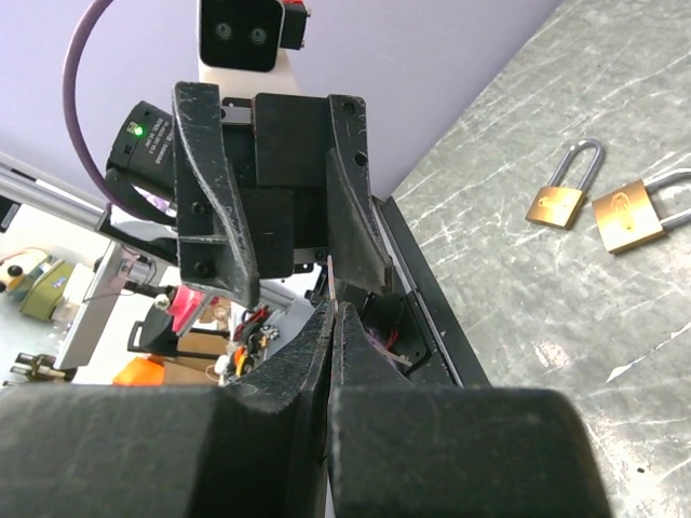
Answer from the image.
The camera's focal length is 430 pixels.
[request] For this image, is the spot at pixel (x=212, y=157) less than 10 cm away from the camera?
[a] No
[b] Yes
[reply] [a]
[request] Distance of the spot at pixel (x=549, y=120) from the lens?
[a] 57 cm
[b] 270 cm
[c] 124 cm
[reply] [a]
[request] Find the distance between the spot at pixel (x=238, y=81) and the camera.
[a] 24 cm
[b] 4 cm
[c] 13 cm
[d] 8 cm
[reply] [a]
[request] The spot at pixel (x=401, y=275): less than 100 cm from camera?
[a] No
[b] Yes
[reply] [b]
[request] Estimate, in the real 3D scene, the distance from the spot at pixel (x=238, y=81) to the spot at pixel (x=212, y=157).
[a] 7 cm
[b] 10 cm
[reply] [a]
